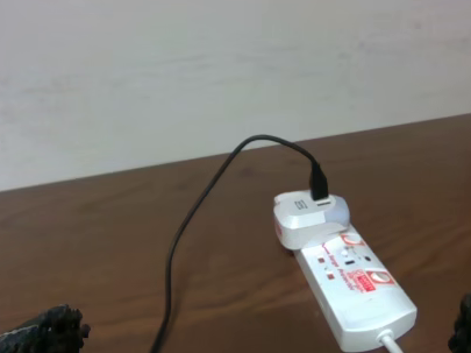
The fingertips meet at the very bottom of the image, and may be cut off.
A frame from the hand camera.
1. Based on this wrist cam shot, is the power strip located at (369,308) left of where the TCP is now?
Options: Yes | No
No
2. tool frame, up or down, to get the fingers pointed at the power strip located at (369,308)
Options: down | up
down
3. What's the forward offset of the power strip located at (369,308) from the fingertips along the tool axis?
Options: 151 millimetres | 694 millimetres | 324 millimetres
151 millimetres
